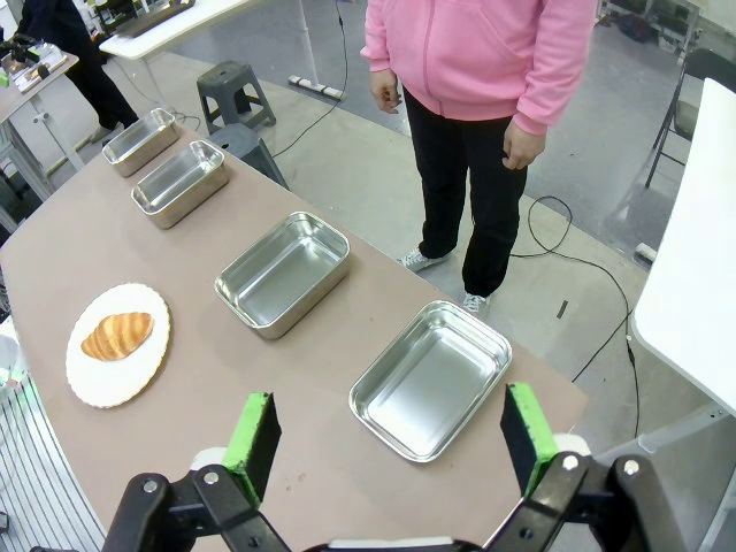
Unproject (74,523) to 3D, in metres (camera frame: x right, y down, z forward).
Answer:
(-0.552, 0.450, 0.541)

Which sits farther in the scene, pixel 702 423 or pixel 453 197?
pixel 453 197

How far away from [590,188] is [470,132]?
125.5 cm

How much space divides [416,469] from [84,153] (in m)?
3.318

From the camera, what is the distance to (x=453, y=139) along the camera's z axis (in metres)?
1.090

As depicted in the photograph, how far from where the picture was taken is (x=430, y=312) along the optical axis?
0.516 m

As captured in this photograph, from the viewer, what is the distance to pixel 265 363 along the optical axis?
21.83 inches

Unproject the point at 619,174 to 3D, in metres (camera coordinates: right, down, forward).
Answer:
(1.320, -0.579, 1.857)

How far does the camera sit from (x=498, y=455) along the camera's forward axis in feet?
1.492

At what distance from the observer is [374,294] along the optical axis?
0.593 m

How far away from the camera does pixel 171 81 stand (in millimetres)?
2972

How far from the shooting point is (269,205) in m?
0.717

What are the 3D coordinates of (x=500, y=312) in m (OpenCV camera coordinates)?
(0.508, 0.108, 1.538)

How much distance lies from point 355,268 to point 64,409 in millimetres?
545

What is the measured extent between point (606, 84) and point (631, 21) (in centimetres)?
157.7

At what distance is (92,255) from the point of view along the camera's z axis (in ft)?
2.327

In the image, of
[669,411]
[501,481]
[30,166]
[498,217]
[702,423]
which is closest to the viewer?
[501,481]

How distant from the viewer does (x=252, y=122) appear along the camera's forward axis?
7.665 feet

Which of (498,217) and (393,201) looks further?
(393,201)

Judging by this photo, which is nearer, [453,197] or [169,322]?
[169,322]

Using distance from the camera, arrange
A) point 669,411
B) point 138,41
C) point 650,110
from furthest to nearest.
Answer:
point 650,110 > point 138,41 > point 669,411

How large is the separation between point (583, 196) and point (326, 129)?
57.90 inches

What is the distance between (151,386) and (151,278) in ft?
0.670
